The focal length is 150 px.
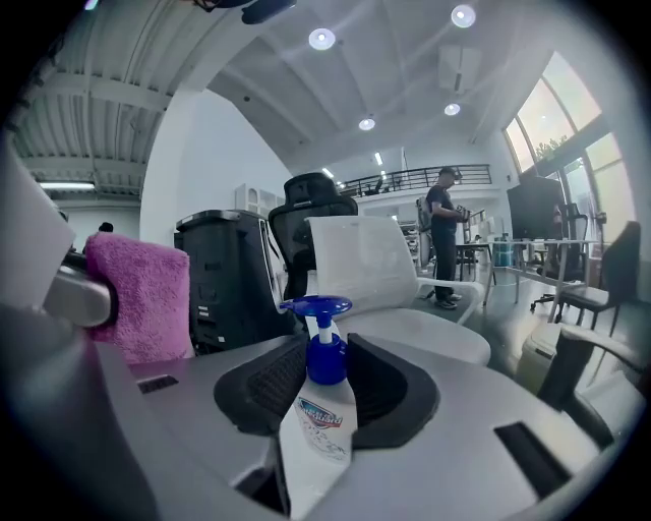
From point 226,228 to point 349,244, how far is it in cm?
71.0

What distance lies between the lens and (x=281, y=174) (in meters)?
3.119

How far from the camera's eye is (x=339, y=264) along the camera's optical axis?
0.604m

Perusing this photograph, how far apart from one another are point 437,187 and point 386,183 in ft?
14.889

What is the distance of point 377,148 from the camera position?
489.8cm

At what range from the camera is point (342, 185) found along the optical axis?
19.835 feet

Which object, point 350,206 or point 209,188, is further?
point 209,188

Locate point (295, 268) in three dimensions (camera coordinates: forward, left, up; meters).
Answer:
(0.898, 0.181, -0.050)

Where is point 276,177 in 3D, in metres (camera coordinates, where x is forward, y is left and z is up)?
(2.959, 1.061, 1.746)

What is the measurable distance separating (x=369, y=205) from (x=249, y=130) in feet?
15.278

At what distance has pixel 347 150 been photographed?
518.8 cm

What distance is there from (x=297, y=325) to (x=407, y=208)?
5587mm

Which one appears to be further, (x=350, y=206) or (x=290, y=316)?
(x=290, y=316)

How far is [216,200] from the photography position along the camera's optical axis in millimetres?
1826

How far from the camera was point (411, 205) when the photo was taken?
5002 mm

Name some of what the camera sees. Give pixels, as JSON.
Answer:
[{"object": "soap dispenser", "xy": [317, 432]}]

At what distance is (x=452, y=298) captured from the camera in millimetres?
1522

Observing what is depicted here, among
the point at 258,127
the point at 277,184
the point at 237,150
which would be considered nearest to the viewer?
the point at 237,150
